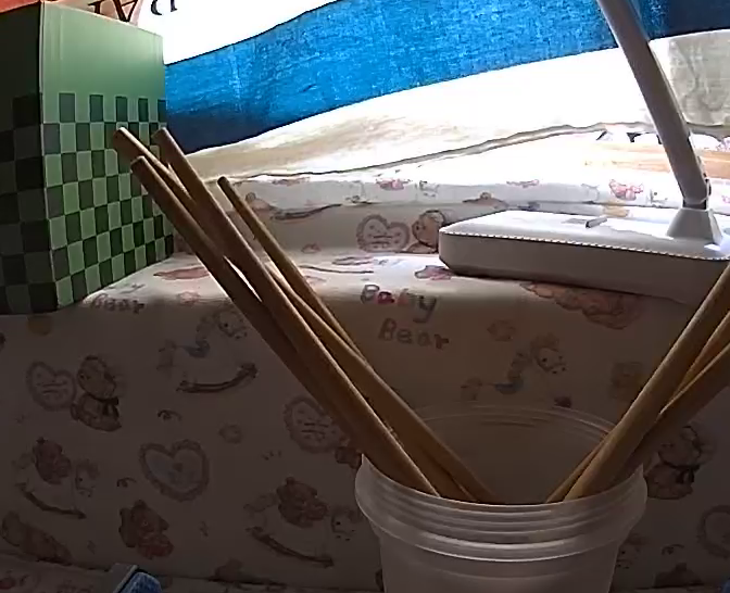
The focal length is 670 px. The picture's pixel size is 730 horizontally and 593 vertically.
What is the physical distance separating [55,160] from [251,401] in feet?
0.445

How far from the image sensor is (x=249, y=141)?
15.31 inches

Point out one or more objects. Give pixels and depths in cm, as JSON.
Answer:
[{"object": "white desk lamp", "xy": [586, 237], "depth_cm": 26.5}, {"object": "cloth-covered ledge", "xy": [272, 441], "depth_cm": 28.8}]

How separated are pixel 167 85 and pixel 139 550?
276mm

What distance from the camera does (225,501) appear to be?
29.7cm

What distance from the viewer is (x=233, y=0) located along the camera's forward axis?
1.250ft

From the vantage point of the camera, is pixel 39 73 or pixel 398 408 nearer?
pixel 398 408

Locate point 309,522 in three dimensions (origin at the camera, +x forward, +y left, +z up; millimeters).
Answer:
(294, 27, -103)

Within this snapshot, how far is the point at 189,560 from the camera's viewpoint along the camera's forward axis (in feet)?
1.004

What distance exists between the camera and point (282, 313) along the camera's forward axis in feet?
0.585

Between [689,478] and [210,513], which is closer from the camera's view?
[689,478]

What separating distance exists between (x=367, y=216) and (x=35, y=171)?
0.186 meters

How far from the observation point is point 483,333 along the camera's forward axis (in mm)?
265

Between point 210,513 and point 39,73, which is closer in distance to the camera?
point 39,73

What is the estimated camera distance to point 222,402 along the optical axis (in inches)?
11.29

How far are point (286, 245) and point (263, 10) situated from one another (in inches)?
5.77

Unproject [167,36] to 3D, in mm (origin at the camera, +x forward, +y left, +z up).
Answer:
(391, 128, 167)

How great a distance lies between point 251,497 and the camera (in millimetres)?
295
